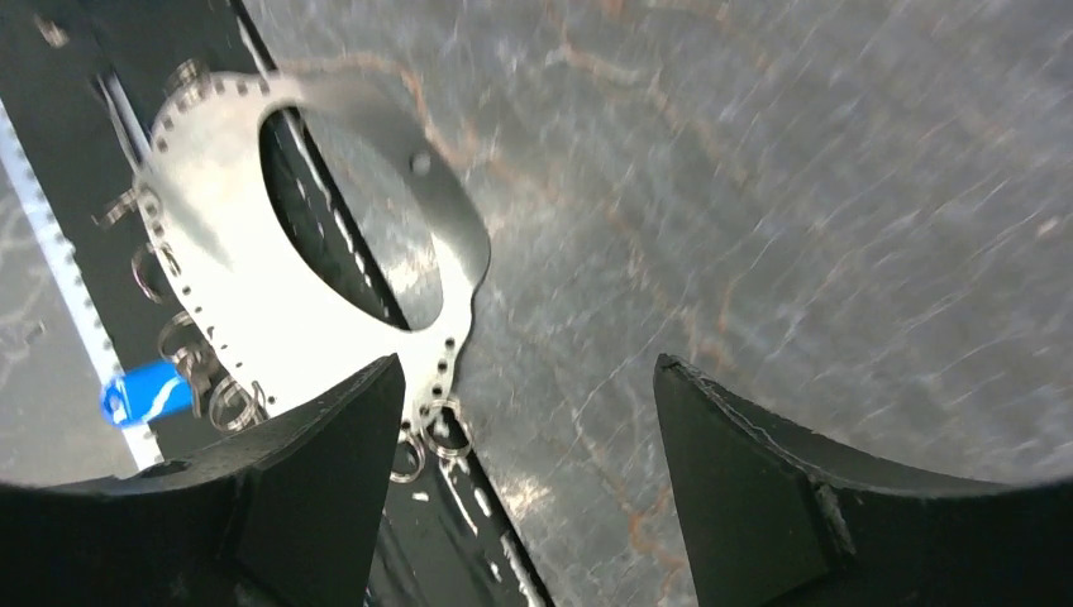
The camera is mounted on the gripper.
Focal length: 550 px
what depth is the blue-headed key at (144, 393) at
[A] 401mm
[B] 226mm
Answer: [B]
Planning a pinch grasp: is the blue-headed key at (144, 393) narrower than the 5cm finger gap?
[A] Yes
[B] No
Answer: [A]
